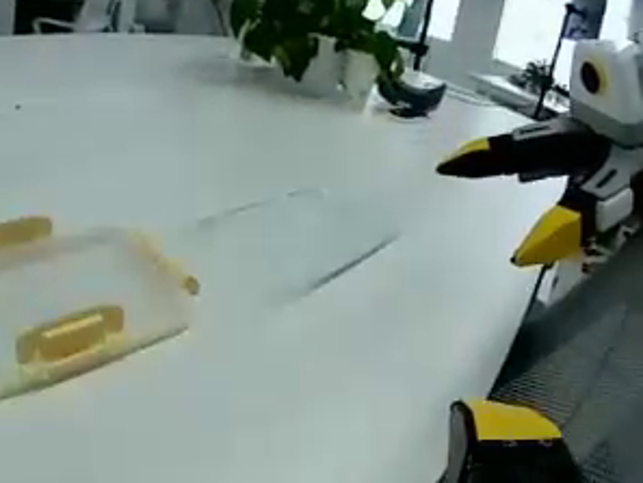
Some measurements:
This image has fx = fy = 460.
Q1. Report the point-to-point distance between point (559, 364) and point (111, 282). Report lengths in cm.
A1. About 34.1 cm.

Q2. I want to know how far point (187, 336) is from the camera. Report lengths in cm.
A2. About 25.4 cm.

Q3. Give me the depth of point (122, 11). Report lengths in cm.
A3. About 247.9 cm.

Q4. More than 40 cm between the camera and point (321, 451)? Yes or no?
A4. No.

